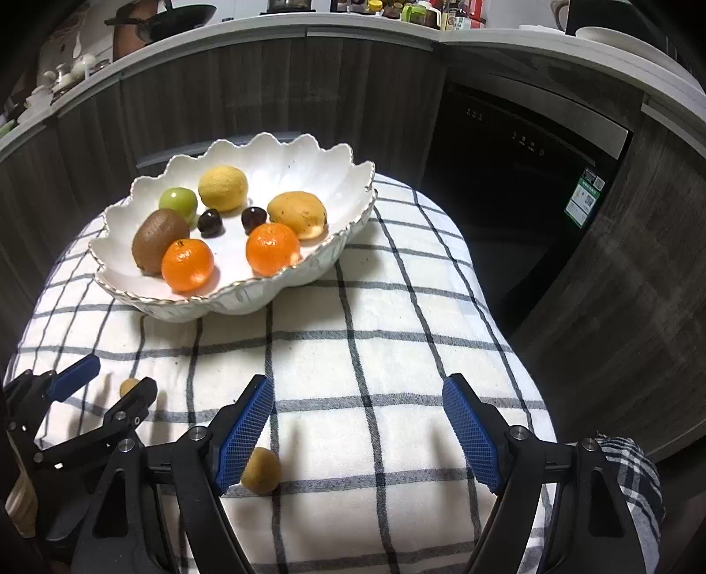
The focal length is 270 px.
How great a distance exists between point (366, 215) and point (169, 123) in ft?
2.737

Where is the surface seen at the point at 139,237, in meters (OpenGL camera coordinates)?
(-0.199, 0.061, -0.185)

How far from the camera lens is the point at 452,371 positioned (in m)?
0.189

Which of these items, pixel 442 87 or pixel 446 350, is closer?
pixel 446 350

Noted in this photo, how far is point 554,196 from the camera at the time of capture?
1.089 feet

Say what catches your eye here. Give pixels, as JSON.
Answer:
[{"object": "green-and-white label", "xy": [585, 198]}]

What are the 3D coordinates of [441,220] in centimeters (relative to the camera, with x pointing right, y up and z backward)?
(10.5, 10.7, -32.2)

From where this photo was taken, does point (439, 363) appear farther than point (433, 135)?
No

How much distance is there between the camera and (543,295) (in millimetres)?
394

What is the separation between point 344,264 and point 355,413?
5.42 inches

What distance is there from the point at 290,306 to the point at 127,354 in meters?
0.153

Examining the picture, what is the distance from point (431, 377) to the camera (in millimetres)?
186

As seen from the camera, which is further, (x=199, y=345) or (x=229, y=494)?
(x=199, y=345)

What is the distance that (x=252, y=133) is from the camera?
0.655m

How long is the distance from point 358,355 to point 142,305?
5.93 inches

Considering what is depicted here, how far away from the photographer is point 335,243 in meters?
0.166

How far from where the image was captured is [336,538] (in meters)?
0.111

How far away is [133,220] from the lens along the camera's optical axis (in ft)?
0.705
